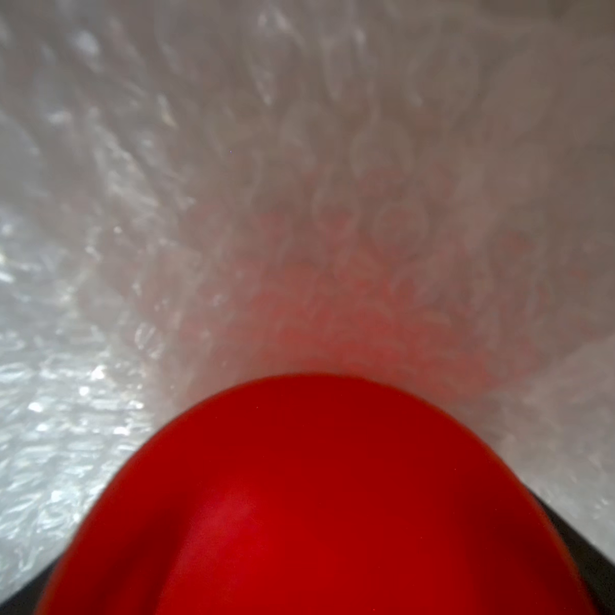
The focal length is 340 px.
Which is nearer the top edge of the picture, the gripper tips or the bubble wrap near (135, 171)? the bubble wrap near (135, 171)
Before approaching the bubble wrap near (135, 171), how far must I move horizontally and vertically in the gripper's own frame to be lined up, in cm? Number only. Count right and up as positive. -3.7, 7.9
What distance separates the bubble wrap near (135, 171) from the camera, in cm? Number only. 6.7
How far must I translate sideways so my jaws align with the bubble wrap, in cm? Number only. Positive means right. -3.7
